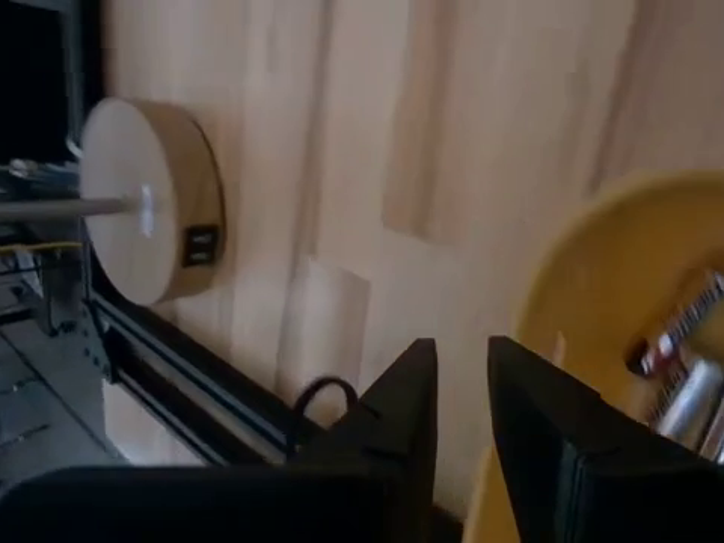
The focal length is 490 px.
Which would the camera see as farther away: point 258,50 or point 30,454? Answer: point 30,454
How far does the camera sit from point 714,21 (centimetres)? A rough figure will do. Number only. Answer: 14
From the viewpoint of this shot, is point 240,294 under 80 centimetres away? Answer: yes
